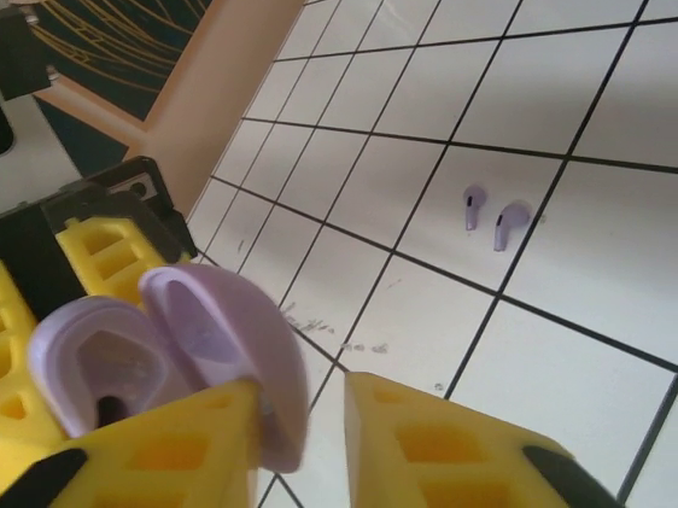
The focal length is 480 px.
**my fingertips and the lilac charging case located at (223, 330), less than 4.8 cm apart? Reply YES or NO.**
YES.

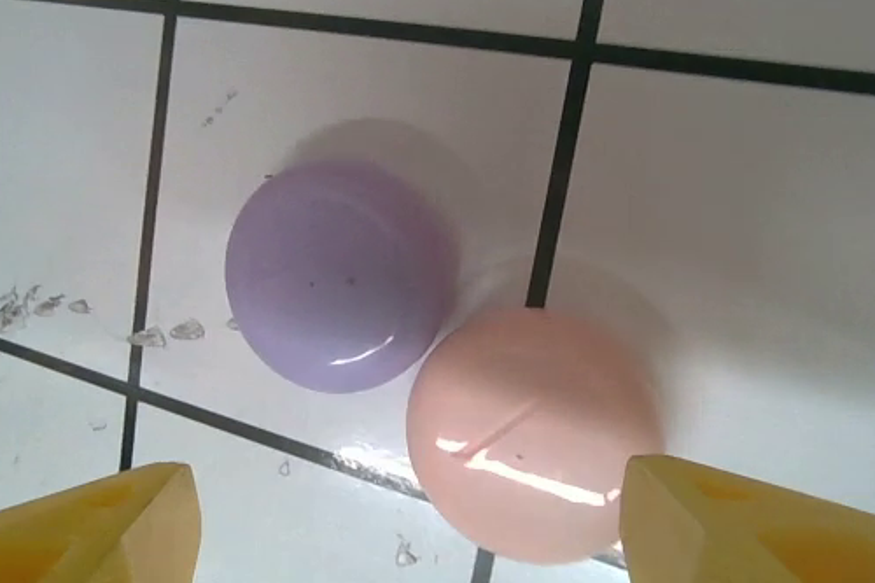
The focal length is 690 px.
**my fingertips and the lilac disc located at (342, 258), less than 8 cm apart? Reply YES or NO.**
YES.

